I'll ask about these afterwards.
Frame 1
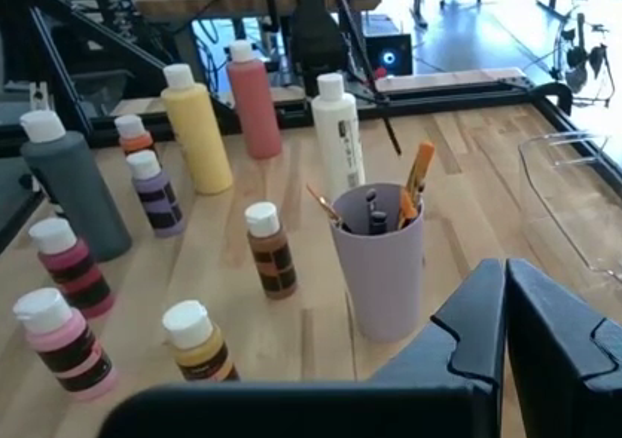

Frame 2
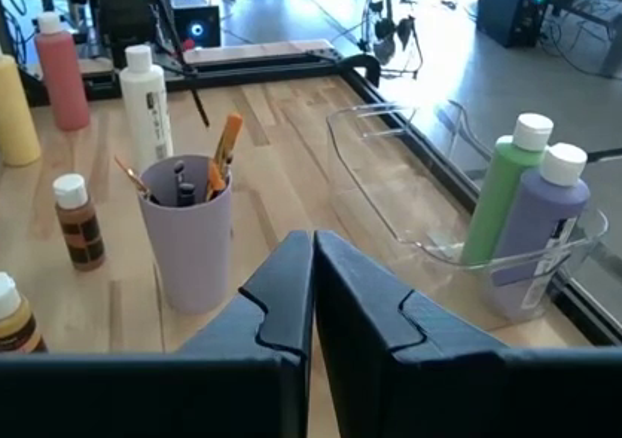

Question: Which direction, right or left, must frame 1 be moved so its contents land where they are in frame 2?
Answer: left

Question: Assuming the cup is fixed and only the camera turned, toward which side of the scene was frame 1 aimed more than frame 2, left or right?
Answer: left

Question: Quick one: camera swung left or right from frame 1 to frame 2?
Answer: right

